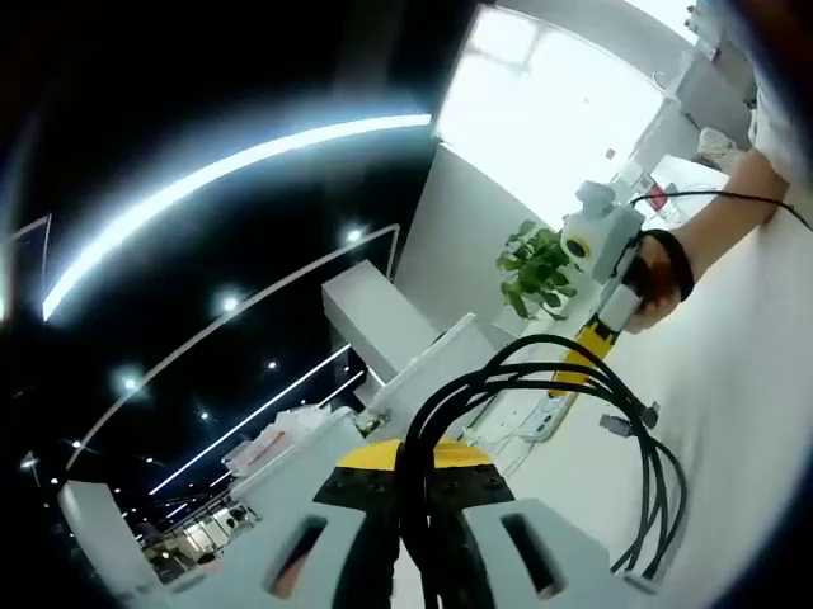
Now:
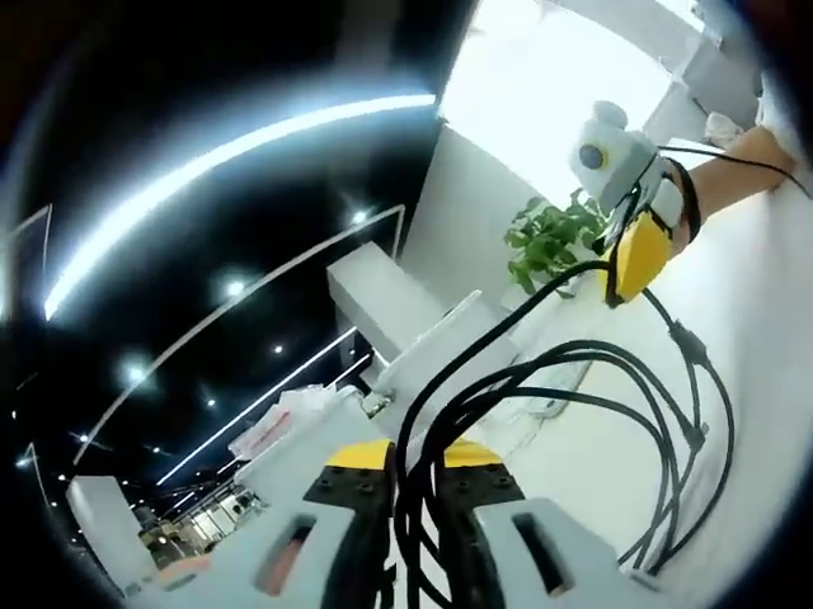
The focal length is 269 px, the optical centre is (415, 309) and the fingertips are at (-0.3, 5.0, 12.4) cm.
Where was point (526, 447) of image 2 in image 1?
[516, 469]
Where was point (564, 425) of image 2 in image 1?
[553, 449]
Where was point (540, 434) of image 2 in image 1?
[530, 458]
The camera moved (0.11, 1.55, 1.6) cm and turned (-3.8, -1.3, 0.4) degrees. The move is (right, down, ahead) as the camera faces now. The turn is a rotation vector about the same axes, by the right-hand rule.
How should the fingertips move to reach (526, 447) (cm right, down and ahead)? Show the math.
In image 1: (516, 469)
Lens distortion: too large to triangulate
Depth by eye ≈ 30.2 cm
Right of the camera ≈ 14.7 cm
Down from the camera ≈ 18.4 cm
From the fingertips = (right, down, depth) − fingertips = (14.7, 18.4, 30.2) − (-0.3, 5.0, 12.4) = (15.0, 13.4, 17.8) cm
Between the fingers? no
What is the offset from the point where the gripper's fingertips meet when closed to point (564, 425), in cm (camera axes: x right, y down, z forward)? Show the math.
In image 1: (553, 449)
Lens distortion: too large to triangulate
Depth by eye ≈ 27.0 cm
Right of the camera ≈ 18.2 cm
Down from the camera ≈ 14.3 cm
From the fingertips = (right, down, depth) − fingertips = (18.2, 14.3, 27.0) − (-0.3, 5.0, 12.4) = (18.5, 9.3, 14.6) cm
Between the fingers? no
